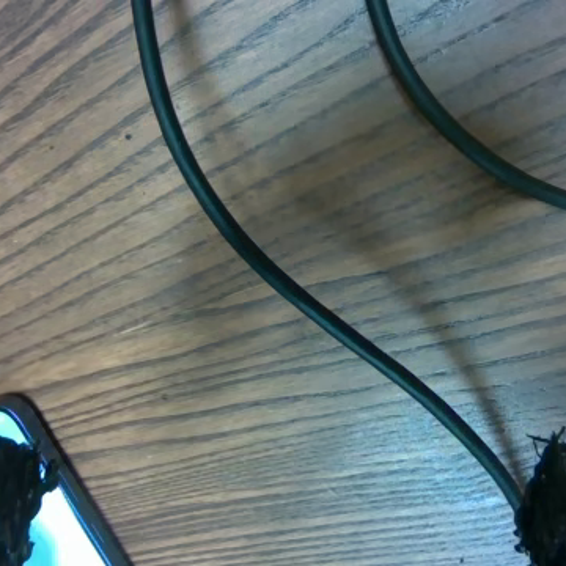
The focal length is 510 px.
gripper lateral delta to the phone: 85 millimetres left
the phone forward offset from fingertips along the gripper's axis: 66 millimetres
